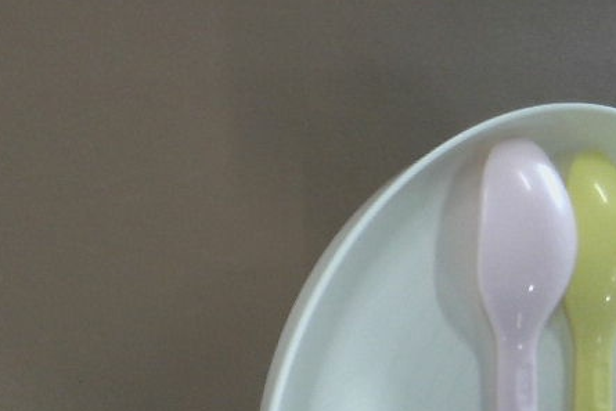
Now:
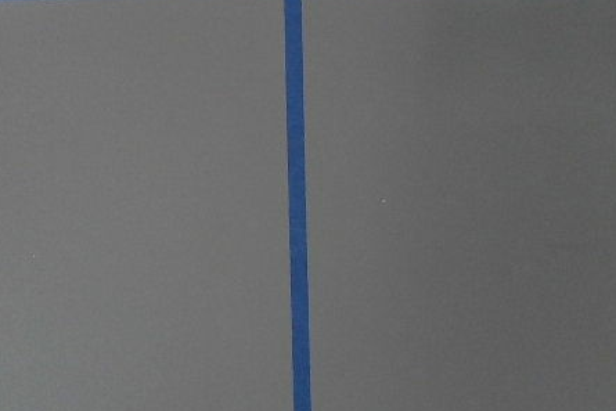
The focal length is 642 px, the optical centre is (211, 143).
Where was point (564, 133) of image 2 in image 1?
[242, 91]
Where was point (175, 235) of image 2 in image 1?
out of view
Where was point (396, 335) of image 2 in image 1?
out of view
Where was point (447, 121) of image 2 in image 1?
[54, 70]
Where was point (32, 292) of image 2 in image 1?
out of view
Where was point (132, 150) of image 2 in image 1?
out of view
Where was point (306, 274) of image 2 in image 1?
out of view
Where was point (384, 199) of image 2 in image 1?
out of view
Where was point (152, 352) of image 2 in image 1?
out of view
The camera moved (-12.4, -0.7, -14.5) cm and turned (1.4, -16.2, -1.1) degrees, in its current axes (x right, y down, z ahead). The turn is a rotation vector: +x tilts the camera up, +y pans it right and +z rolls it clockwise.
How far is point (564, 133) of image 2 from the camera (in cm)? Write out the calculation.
Match in image 1: (242, 91)
Lens distortion: small
With the camera's turn undone = (242, 91) rotated by (-1.4, 16.2, 1.1) degrees = (432, 107)
Shift in x = 432 − 564 = -132 px
Pixels from centre = 432 − 211 = 221 px
Depth = (focal length × move right − pixels from centre × move ahead) ÷ shift = (642 × (-12.4) − 221 × (-14.5)) ÷ (-132) = (-7960.8 − (-3204.5)) ÷ (-132) = -4756.3 ÷ (-132) = 36.0 cm
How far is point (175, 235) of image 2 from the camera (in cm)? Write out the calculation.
Match in image 1: out of view, so can't triangulate
Depth ≈ 37.0 cm
